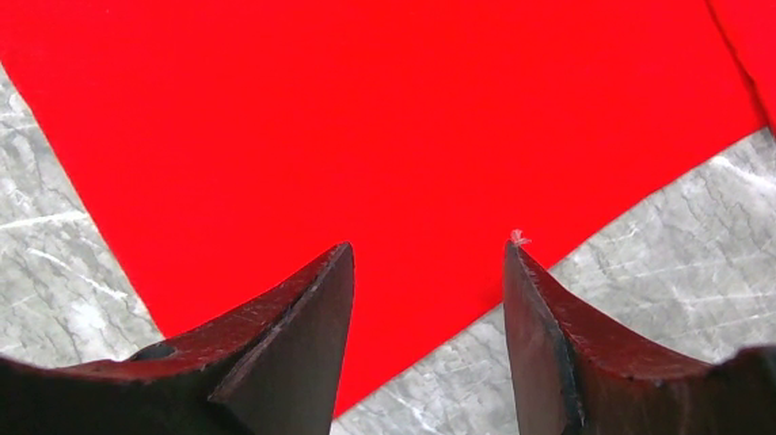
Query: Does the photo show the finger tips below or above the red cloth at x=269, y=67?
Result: below
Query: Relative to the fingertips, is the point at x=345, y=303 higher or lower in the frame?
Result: lower
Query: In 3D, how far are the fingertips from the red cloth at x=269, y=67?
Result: roughly 13.1 cm
